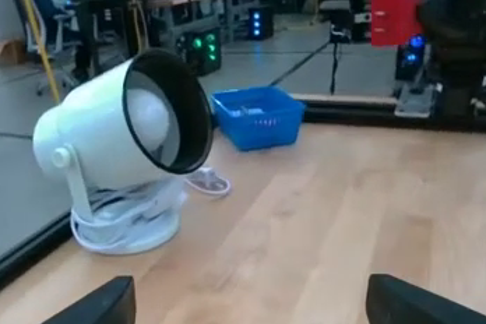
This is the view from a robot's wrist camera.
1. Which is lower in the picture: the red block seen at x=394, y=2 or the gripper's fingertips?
the gripper's fingertips
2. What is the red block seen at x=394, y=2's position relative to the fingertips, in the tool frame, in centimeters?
right 15.3, up 9.4, forward 34.0
